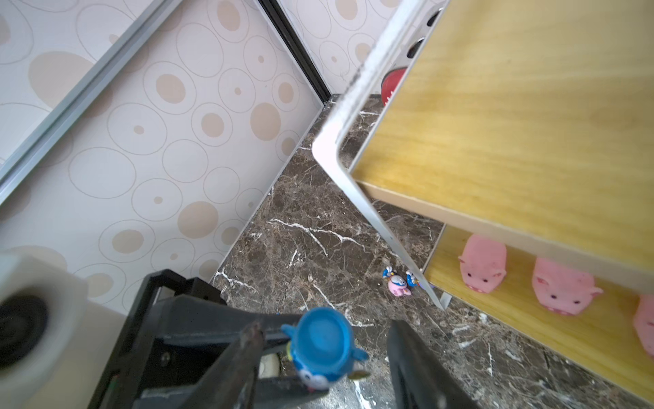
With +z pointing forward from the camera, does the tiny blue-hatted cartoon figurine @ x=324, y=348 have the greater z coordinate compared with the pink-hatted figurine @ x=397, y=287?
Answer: no
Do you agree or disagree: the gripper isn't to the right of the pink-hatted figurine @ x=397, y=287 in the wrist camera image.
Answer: agree
